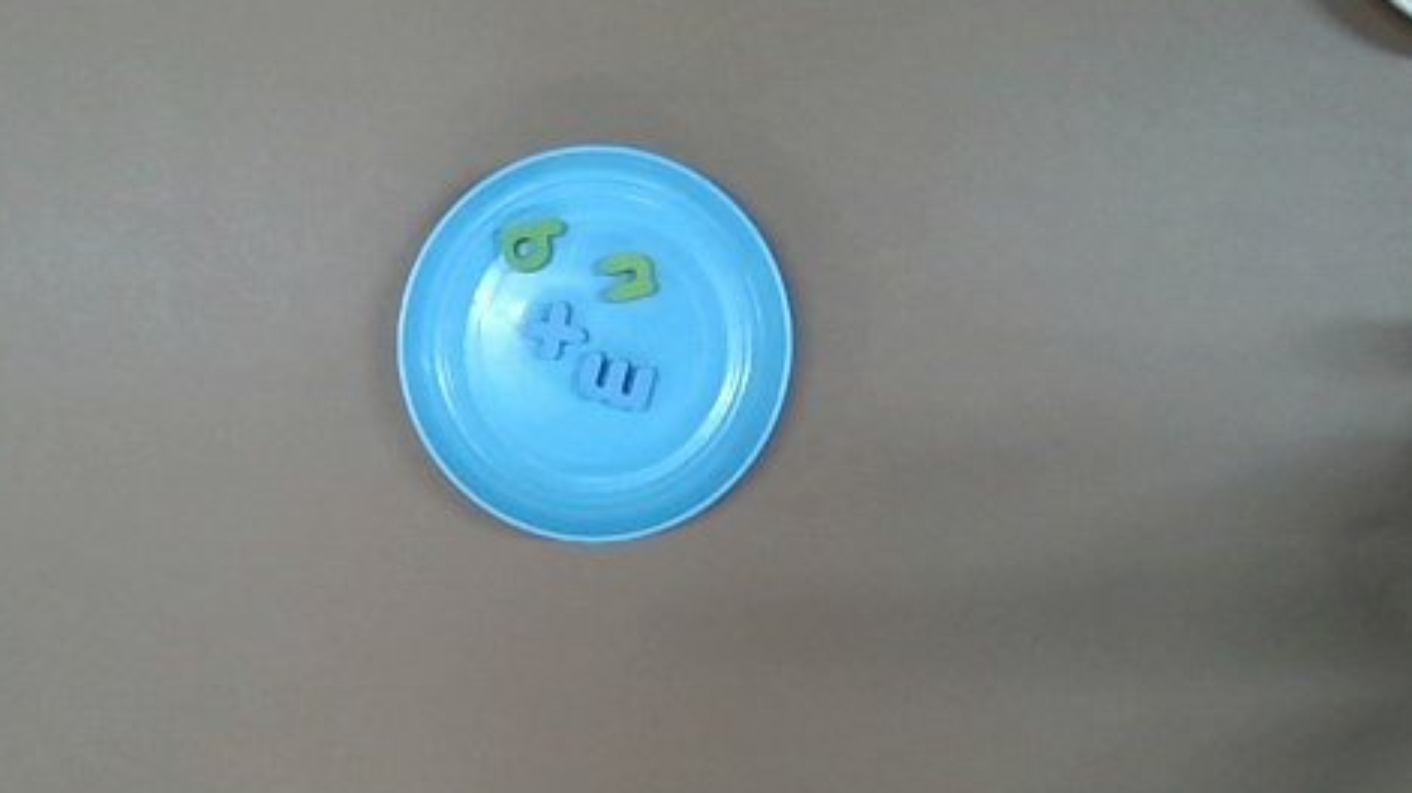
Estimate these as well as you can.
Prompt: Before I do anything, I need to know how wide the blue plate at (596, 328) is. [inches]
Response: About 7.8 inches across.

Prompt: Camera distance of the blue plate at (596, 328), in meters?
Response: 0.606 meters, roughly.

